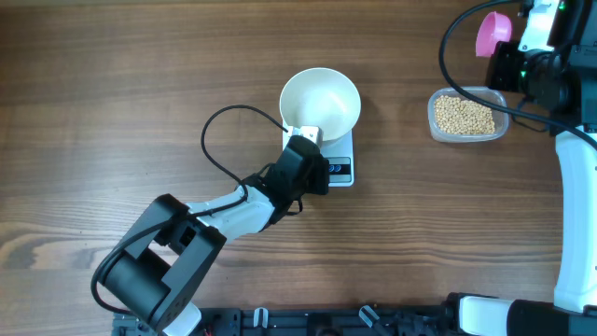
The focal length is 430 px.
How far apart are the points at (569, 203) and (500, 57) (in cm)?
23.7
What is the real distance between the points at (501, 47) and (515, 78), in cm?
4.8
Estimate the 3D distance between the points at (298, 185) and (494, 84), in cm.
35.0
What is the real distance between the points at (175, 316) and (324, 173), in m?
0.403
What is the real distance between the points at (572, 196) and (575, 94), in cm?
10.1
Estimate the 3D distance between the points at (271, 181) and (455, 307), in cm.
36.4
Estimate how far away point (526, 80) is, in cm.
52.8
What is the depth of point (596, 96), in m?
0.411
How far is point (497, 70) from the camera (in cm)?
58.3
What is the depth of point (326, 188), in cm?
80.8
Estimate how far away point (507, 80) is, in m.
0.588
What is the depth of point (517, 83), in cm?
55.8
